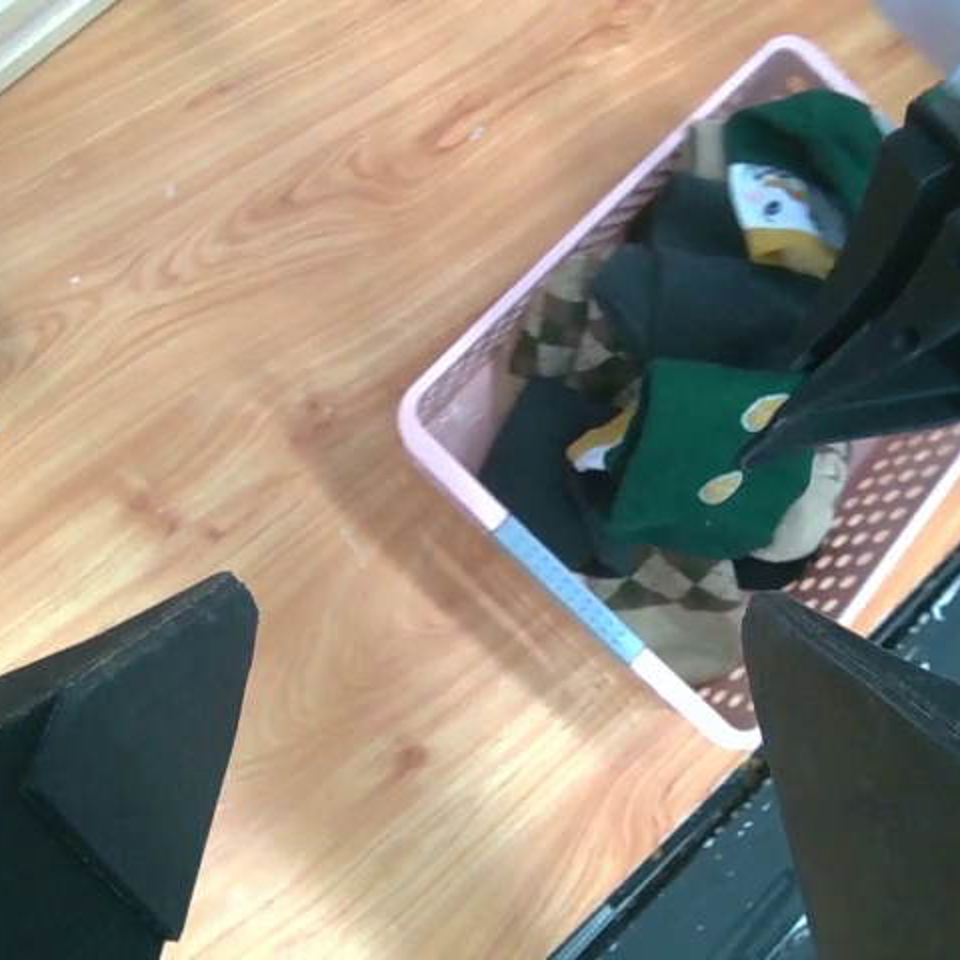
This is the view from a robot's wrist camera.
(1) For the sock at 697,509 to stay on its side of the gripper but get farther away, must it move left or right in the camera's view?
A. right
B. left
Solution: A
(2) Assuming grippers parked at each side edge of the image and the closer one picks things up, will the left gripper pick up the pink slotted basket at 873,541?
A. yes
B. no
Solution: B
